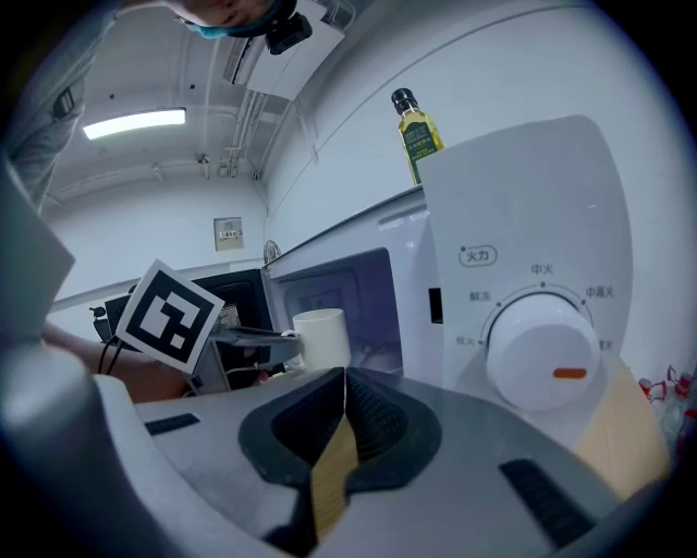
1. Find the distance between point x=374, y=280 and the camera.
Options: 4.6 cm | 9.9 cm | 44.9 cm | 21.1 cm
44.9 cm
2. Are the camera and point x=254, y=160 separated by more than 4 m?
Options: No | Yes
No
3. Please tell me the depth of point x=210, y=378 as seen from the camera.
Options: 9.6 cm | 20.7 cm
9.6 cm
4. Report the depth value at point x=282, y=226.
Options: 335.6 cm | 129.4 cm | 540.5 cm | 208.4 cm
208.4 cm
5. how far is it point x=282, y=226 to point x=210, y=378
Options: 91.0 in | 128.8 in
91.0 in
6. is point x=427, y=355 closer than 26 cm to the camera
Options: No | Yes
Yes
